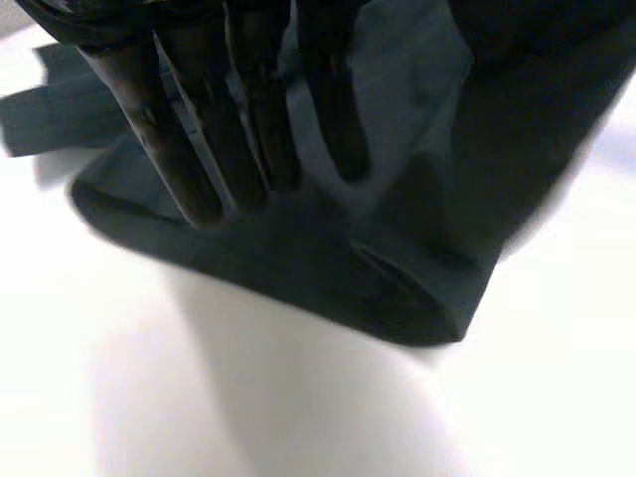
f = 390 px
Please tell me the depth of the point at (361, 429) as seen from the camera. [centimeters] around 23.7 centimeters
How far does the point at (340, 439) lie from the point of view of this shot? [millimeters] around 236 millimeters
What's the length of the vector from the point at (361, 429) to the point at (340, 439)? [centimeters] around 1.4 centimeters
